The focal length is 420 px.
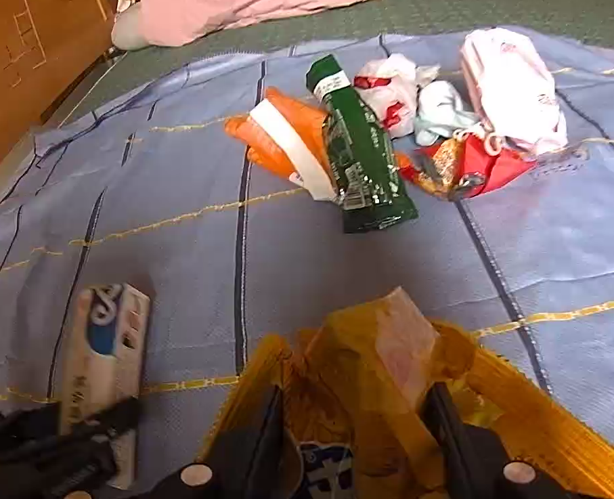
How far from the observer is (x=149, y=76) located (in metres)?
0.668

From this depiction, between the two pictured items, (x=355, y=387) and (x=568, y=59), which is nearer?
(x=355, y=387)

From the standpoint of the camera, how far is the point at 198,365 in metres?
0.249

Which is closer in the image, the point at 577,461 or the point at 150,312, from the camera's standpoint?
the point at 577,461

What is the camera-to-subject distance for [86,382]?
0.722ft

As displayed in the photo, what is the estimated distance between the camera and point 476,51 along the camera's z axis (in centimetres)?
23.7

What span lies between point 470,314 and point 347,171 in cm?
13.0

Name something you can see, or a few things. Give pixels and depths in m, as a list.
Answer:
- crumpled yellow snack bag (366, 460): 0.088 m
- red wrapper (474, 169): 0.273 m
- orange wrapper (269, 147): 0.341 m
- green packet (363, 156): 0.279 m
- green bed (603, 13): 0.553 m

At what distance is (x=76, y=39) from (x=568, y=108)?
941mm

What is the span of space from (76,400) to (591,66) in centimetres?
60.3

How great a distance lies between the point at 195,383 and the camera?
0.240m

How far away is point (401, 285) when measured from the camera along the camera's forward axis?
253 millimetres

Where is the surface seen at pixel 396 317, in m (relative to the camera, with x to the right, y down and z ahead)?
(0.025, 0.019, 0.112)

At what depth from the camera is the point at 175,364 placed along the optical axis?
25.3 cm

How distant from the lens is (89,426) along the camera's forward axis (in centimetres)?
17.5

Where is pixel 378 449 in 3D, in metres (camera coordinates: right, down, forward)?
(0.016, 0.046, 0.088)

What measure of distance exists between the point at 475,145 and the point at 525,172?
57mm

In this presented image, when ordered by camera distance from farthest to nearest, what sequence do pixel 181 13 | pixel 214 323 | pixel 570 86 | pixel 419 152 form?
pixel 181 13
pixel 570 86
pixel 419 152
pixel 214 323
